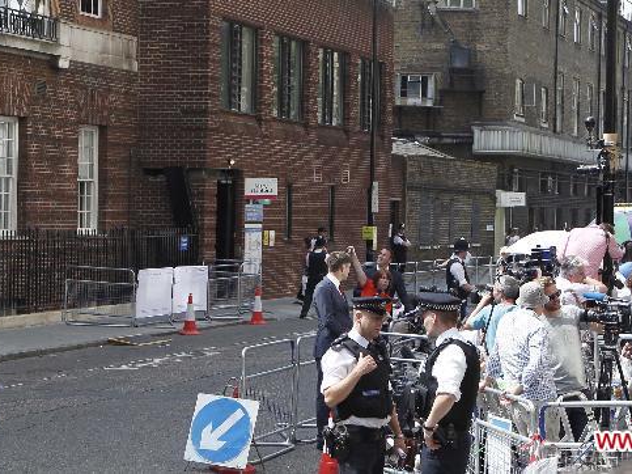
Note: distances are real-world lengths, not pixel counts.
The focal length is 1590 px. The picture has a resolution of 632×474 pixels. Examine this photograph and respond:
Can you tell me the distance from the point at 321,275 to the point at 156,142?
16.0 feet

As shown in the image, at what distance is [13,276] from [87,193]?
439 centimetres

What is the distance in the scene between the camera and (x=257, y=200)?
120ft

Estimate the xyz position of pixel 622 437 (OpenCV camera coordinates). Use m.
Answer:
(1.54, 1.01, 8.10)

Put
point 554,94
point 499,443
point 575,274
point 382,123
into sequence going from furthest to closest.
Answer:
point 554,94 > point 382,123 > point 575,274 > point 499,443

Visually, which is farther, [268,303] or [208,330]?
[268,303]

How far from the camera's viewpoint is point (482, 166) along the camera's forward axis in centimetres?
5979

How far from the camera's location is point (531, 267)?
1596 cm

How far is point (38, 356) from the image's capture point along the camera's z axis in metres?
23.7

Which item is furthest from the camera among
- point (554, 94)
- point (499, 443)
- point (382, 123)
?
point (554, 94)

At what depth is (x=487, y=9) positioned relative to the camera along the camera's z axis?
61.9 m

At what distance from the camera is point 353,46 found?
145ft

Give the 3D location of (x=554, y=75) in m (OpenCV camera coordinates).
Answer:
(10.11, -6.88, 68.33)

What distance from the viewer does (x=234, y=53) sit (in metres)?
36.4

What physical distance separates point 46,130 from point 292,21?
11307mm

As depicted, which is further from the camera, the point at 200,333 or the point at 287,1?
the point at 287,1

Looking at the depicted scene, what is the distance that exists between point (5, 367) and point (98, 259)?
368 inches

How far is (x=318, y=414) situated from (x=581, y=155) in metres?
61.1

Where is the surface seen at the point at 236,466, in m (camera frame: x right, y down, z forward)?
(-0.64, 1.84, 12.70)

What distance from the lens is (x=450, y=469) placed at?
9.59 meters

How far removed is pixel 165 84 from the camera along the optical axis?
113 feet

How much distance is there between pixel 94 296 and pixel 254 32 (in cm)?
995

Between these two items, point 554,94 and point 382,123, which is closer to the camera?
point 382,123
